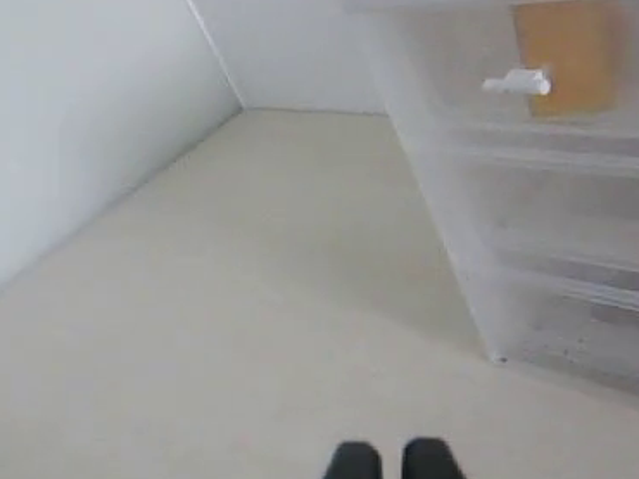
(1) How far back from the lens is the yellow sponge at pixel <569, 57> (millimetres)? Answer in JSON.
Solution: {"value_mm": 318}
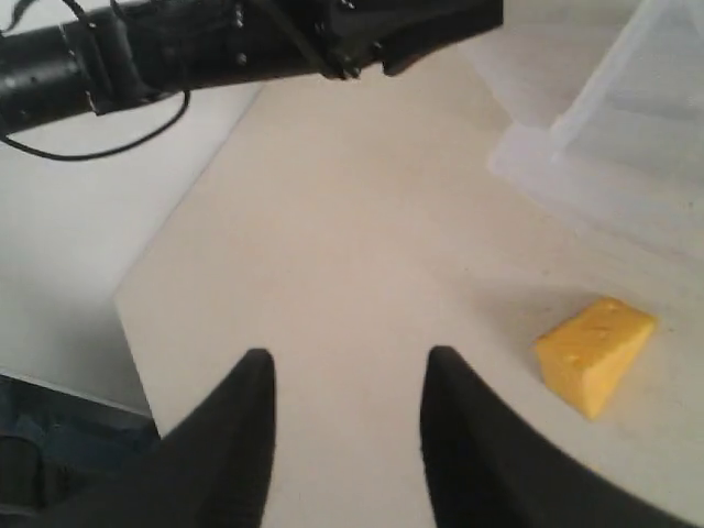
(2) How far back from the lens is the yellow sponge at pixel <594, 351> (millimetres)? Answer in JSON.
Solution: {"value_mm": 301}
